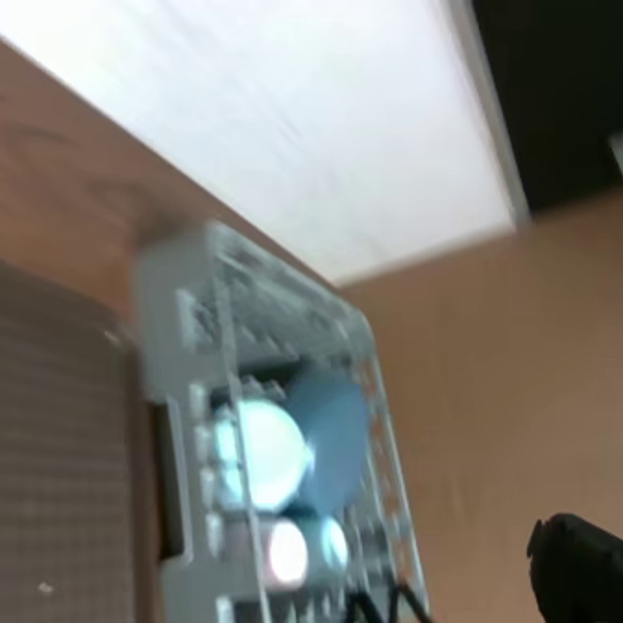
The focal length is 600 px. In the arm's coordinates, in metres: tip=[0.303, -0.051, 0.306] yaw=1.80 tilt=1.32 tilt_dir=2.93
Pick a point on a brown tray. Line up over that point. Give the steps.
Brown tray: at (2, 483)
Spot straight below the gripper: left of the image
Offset right in the image ≈ 0.178 m
Offset up in the image ≈ 0.127 m
Image right, in the arm's axes = (cos(yaw), sin(yaw)) = (cos(1.80), sin(1.80)) = (-0.227, 0.974)
Image up, in the arm's axes = (-sin(yaw), cos(yaw)) = (-0.974, -0.227)
Move = offset right × image right + offset up × image up = 0.178 × (-0.227, 0.974) + 0.127 × (-0.974, -0.227) = (-0.164, 0.145) m
New position = tip + move = (0.303, -0.051) + (-0.164, 0.145) = (0.139, 0.094) m
Distance to move = √((-0.164)² + 0.145²) = 0.219 m
Lined up before the move (within 0.02 m)? 0.219 ≥ 0.02, so no
